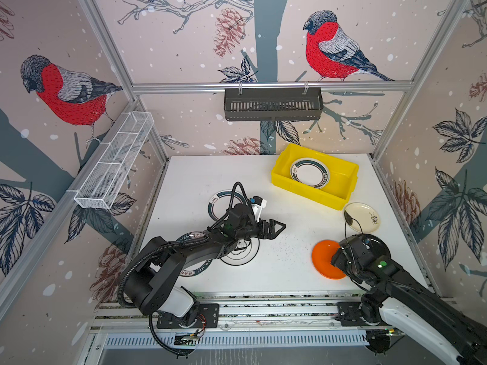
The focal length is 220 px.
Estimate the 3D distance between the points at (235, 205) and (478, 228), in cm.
74.7
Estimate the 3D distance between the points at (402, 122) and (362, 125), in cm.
17.3
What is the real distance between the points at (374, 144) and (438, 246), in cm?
60.0
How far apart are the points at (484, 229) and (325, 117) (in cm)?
71.6
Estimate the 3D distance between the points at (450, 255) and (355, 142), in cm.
66.4
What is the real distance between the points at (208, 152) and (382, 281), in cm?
101.3
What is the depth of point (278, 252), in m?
0.89
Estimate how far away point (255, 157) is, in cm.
128.1
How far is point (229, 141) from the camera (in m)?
1.23
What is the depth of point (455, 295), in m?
0.78
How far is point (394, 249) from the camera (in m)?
0.90
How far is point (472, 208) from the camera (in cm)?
69.2
